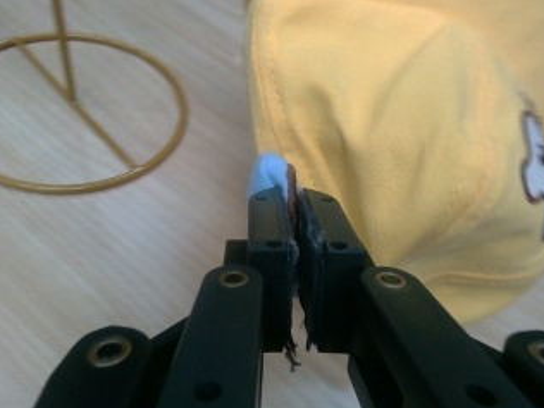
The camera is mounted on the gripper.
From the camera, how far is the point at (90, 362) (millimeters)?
54

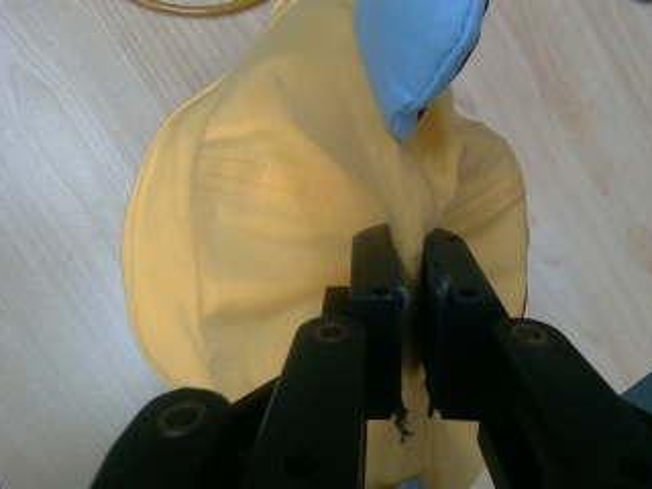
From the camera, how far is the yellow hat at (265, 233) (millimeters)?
133

